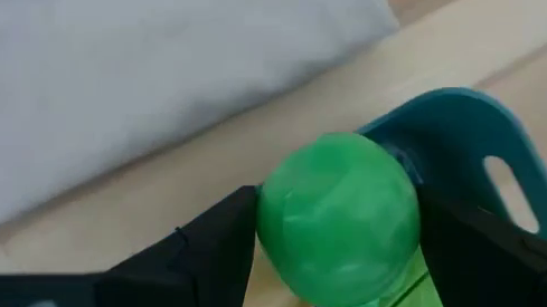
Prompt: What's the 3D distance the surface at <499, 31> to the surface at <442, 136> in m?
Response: About 0.080 m.

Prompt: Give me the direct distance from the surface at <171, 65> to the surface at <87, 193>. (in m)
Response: About 0.064 m.

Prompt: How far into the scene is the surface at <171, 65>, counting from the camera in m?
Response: About 0.140 m.

